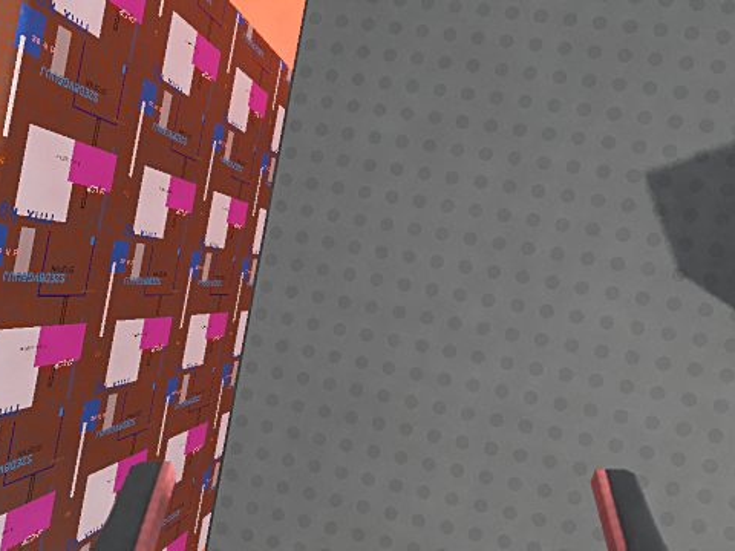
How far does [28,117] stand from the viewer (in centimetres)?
53.4

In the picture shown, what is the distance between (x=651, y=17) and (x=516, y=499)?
17.8cm

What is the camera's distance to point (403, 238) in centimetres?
23.3

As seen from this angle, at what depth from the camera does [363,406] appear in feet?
0.77

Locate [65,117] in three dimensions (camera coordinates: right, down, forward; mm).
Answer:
(-271, -142, 575)

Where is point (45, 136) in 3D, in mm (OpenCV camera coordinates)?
(-279, -120, 556)

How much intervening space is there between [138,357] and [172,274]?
0.11 meters

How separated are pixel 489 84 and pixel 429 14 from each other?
3.5cm

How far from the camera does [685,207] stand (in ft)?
0.70

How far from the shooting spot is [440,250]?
0.23m

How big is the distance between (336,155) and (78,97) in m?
0.45

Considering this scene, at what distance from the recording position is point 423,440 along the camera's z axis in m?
0.23

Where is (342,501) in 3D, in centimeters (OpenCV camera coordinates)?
(-0.9, 8.5, 23.5)

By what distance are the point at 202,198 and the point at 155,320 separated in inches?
6.97

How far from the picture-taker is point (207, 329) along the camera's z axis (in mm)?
942

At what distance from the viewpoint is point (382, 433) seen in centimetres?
23.3

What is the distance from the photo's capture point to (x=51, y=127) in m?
0.56

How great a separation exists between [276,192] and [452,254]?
72 mm
